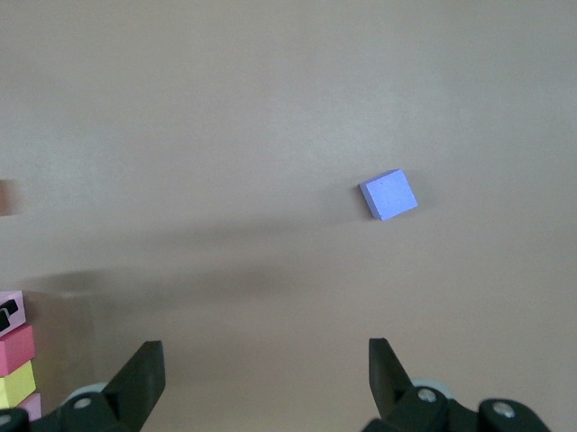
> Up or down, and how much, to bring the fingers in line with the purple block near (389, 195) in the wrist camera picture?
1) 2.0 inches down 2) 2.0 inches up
2
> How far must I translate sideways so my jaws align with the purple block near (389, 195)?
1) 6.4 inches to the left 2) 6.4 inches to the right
2
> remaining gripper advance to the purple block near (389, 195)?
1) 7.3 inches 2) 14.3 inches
2
